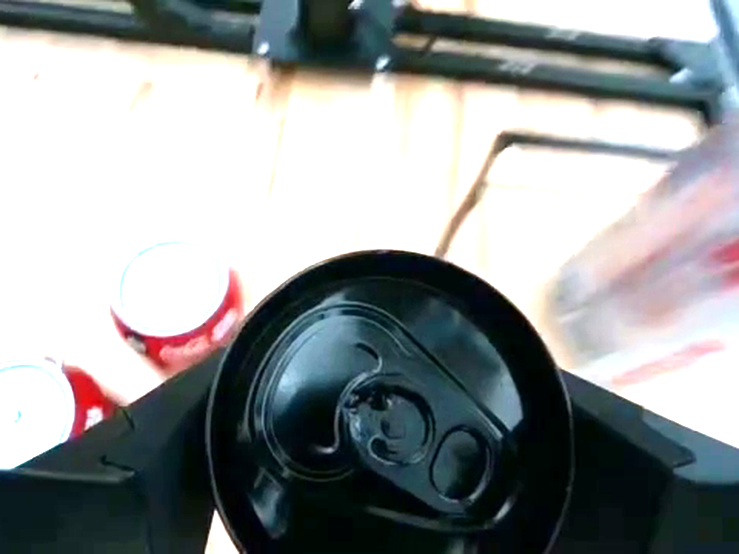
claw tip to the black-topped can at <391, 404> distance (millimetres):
29
